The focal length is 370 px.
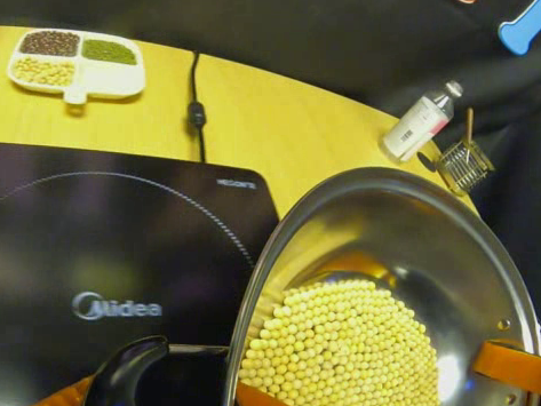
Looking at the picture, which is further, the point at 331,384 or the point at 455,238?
the point at 455,238

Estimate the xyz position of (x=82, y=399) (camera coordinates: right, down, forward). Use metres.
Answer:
(-0.057, 0.074, 0.092)

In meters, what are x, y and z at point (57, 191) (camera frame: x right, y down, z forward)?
(-0.129, -0.010, 0.196)

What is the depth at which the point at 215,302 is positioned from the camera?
0.21m

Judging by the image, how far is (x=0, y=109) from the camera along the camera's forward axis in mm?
259

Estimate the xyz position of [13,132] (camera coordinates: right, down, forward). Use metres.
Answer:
(-0.215, -0.076, 0.252)

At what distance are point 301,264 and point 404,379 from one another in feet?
0.39

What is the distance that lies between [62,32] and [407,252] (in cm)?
46.5

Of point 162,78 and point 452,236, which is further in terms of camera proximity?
point 162,78

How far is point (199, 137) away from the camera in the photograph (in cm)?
35.8

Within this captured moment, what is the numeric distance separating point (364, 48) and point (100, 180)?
531mm

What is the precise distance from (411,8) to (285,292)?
567mm

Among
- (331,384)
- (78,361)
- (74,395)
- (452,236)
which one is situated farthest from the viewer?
(452,236)

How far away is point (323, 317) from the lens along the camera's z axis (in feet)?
0.67

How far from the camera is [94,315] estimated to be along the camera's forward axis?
0.16 metres

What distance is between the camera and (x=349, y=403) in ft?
0.58

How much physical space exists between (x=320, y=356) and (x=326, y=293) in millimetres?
45

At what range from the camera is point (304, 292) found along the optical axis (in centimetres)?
21.0

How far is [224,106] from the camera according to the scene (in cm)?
43.9

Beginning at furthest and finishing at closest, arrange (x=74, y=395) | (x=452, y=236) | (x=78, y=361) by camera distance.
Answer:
(x=452, y=236) > (x=78, y=361) > (x=74, y=395)

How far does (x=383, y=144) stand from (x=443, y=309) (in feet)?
1.36

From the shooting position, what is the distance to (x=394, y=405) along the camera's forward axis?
7.43 inches

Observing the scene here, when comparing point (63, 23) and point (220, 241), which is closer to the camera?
point (220, 241)
